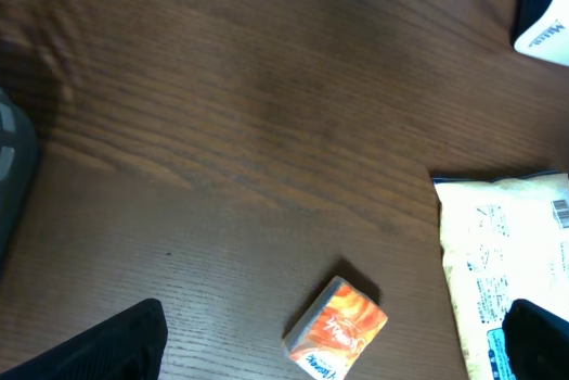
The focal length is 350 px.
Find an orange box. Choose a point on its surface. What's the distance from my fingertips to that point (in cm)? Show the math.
Where the fingertips would meet: pixel (328, 321), depth ≈ 9.5 cm
Orange box: pixel (343, 320), depth ≈ 27.6 cm
Ahead = object depth − fingertip depth = 27.6 − 9.5 = 18.1 cm
Right of the fingertips ≈ 0.9 cm
Down from the fingertips ≈ 6.4 cm
Straight-line distance = √(ahead² + right² + down²) = √(18.1² + 0.9² + 6.4²) = 19.2 cm
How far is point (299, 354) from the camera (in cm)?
27.1
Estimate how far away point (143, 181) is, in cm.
27.7
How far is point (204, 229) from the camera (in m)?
0.28
